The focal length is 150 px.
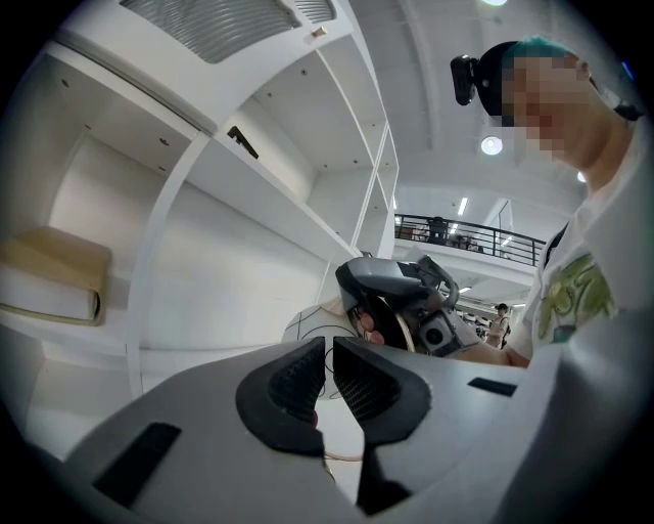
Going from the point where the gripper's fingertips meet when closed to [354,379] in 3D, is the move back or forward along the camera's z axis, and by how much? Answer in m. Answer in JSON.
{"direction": "back", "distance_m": 0.029}

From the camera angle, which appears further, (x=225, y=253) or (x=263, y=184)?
(x=225, y=253)

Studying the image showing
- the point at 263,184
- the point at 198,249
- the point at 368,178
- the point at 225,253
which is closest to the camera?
the point at 263,184

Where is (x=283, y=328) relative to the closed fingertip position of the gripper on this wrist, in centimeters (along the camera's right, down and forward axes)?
(-19.9, 23.7, 51.2)

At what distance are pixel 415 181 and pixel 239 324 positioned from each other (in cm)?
639.8

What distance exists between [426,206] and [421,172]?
1.387 meters

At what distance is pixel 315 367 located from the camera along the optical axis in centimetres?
9.1

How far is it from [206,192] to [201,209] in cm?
4.2

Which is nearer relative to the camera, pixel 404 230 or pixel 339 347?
pixel 339 347

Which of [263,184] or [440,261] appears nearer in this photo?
[263,184]

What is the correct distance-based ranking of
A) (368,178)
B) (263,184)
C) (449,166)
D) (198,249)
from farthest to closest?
(449,166) > (368,178) > (198,249) > (263,184)

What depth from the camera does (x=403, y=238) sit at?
4.193 m

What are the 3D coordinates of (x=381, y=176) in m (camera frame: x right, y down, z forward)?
(0.309, -0.485, 0.796)

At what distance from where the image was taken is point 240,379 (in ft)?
0.170

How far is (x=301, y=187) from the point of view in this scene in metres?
0.557

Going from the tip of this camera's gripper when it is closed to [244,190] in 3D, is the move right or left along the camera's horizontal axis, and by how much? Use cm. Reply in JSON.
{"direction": "left", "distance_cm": 15.8}

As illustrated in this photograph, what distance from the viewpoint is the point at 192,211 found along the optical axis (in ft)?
0.933

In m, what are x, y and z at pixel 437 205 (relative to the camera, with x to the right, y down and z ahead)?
(4.260, -2.156, 5.047)

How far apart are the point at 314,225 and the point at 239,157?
195mm

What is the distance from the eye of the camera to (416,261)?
18.2 centimetres

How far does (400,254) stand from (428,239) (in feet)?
3.643

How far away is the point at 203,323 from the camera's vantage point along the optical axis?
1.132 feet

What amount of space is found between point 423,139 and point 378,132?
16.974ft

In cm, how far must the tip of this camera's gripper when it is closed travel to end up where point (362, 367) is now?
3.8

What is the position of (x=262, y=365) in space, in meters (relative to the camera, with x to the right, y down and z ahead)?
(-0.032, 0.052, 0.064)

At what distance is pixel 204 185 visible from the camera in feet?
0.870

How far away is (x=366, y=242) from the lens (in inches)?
28.96
